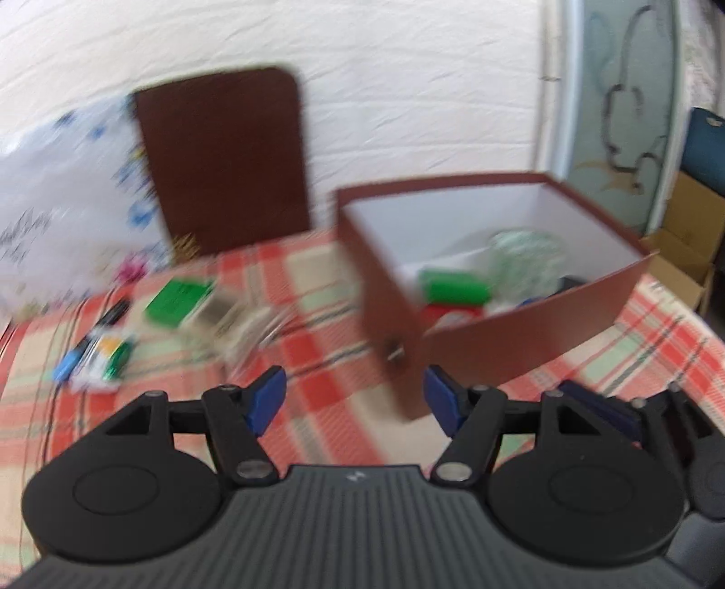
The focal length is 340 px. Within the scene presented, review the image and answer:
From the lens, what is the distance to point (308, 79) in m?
0.37

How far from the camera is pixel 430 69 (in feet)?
1.38

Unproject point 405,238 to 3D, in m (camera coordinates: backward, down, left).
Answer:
(-0.348, -0.058, -0.055)

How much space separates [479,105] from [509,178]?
23.4cm

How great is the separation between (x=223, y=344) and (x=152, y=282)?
0.19 m

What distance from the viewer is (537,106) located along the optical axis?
522 millimetres

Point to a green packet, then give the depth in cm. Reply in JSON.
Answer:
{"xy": [453, 286], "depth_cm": 30.1}

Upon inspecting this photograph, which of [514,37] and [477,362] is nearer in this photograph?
[477,362]

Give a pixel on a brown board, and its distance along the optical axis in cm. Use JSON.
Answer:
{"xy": [221, 158], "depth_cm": 36.8}

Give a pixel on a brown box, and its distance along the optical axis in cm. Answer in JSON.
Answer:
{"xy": [534, 326], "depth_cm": 19.8}

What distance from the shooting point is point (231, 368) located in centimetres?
26.6

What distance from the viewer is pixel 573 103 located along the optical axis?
0.50 metres

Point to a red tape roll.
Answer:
(449,315)

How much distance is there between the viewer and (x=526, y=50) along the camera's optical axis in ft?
1.46

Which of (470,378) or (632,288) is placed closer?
(470,378)

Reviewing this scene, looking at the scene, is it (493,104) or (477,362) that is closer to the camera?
(477,362)

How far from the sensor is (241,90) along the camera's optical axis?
1.093ft

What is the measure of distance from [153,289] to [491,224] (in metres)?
0.42

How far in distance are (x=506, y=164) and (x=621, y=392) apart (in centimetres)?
49.1

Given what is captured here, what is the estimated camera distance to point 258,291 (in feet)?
1.16

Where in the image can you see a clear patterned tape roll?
(524, 263)

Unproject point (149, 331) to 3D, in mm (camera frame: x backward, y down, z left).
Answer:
(-308, 41, 213)
